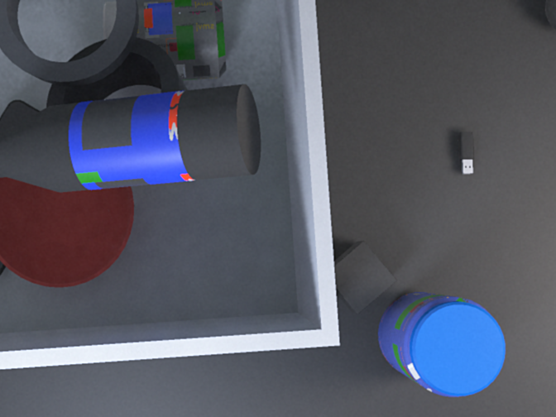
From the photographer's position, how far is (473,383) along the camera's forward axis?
0.71m

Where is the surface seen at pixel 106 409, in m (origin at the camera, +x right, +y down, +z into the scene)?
(-0.145, 0.169, 0.844)

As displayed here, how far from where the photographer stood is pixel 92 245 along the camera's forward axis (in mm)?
829

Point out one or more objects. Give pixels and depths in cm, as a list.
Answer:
- bowl (55, 229): 83.6 cm
- jar (442, 342): 71.0 cm
- bottle (115, 142): 65.0 cm

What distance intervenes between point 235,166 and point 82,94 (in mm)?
186

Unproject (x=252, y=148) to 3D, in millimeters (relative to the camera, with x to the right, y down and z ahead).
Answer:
(-17, -40, 665)

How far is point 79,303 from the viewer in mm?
844

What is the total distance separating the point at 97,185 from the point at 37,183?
0.140 ft

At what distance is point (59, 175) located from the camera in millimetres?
667

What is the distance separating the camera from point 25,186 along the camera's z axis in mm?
830

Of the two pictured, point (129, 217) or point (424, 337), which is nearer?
point (424, 337)

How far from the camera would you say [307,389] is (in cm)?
85.3

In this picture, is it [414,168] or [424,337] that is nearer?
[424,337]

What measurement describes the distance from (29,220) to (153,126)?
0.778 ft

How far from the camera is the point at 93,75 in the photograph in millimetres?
709

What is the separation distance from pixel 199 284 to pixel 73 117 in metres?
0.24

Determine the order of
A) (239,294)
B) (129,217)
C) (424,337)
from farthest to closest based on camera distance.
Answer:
(239,294) > (129,217) > (424,337)

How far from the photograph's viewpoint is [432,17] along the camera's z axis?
2.873 feet
